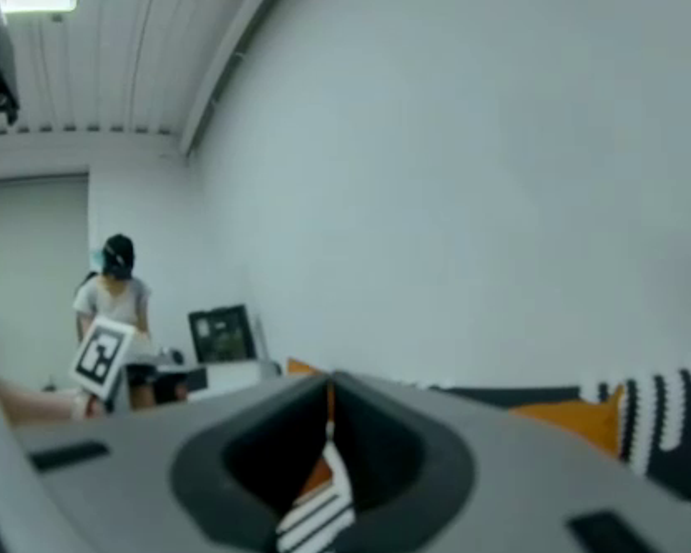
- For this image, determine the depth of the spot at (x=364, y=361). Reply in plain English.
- Somewhere near 97.0 centimeters.
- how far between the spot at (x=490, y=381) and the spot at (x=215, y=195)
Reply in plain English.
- About 219.6 centimeters.
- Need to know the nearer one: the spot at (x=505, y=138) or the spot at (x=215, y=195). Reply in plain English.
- the spot at (x=505, y=138)
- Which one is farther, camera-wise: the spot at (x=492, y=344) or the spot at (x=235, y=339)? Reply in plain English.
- The farther one is the spot at (x=235, y=339).
